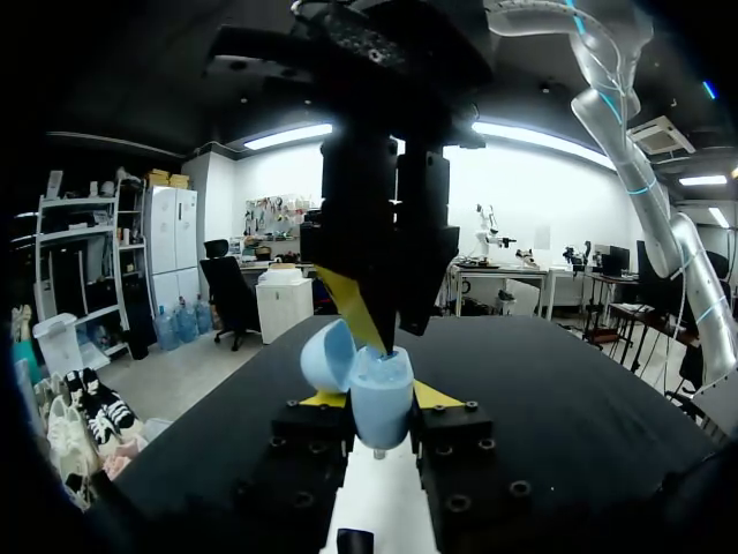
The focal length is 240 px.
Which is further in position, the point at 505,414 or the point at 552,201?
the point at 552,201

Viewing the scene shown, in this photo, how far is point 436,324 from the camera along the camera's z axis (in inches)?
22.92

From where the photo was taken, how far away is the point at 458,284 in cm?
221.1

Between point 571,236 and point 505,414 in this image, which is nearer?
point 505,414

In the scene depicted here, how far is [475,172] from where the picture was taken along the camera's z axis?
8.969ft

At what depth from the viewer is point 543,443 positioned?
7.03 inches

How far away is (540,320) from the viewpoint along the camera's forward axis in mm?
580

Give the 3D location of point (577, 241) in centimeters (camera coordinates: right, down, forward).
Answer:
(274.3, -70.2, 265.1)

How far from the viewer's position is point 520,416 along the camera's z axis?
233 millimetres

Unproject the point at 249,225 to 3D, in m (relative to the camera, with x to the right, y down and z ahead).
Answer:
(-2.056, -0.980, 3.166)

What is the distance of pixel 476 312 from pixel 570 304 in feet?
5.716

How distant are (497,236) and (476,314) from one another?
100.9 cm

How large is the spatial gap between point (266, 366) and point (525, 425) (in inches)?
15.49

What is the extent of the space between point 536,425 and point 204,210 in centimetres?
380.4

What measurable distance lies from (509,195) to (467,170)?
0.637 metres

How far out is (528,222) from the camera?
2.723m

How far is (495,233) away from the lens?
2.381 meters

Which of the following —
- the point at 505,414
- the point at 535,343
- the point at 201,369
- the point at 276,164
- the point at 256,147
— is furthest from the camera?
the point at 276,164

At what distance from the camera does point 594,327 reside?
201.8cm

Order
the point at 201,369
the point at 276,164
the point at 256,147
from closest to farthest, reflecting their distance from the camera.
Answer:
the point at 201,369 < the point at 256,147 < the point at 276,164

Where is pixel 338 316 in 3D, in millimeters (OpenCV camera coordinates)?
(-130, 72, 656)

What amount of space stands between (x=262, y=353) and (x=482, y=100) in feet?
10.298
